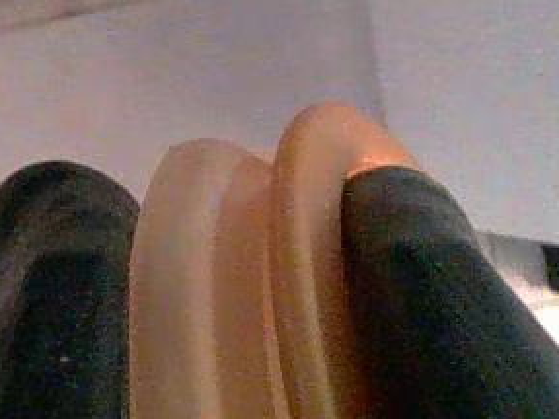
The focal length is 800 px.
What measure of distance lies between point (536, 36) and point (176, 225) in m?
0.480

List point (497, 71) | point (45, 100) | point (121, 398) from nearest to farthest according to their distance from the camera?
1. point (121, 398)
2. point (497, 71)
3. point (45, 100)

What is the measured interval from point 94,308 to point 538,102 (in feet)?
1.640

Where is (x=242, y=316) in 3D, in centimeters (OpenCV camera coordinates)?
(-0.3, 1.0, 7.1)

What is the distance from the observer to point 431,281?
0.070 m

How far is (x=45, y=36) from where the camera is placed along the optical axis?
667 mm

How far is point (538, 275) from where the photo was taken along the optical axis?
31.25 inches

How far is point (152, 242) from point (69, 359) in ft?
0.061

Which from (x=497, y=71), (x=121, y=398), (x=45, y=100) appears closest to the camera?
(x=121, y=398)

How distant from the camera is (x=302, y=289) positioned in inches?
2.88

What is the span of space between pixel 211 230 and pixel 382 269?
1.7 centimetres

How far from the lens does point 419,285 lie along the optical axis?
7.0 centimetres

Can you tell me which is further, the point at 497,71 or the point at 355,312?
the point at 497,71

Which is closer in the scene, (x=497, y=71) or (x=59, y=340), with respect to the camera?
(x=59, y=340)

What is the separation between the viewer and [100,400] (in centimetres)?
6.0

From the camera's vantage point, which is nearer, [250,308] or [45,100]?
[250,308]

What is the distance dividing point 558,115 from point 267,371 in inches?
18.87

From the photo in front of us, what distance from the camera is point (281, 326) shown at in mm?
71

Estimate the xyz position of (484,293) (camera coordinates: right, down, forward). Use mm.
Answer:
(17, 7, 69)

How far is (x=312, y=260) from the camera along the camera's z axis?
7.6cm

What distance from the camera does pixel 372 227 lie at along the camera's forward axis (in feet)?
0.259

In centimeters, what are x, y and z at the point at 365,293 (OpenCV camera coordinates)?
(0.7, 0.7, 7.3)

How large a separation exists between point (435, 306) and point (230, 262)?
0.019 metres
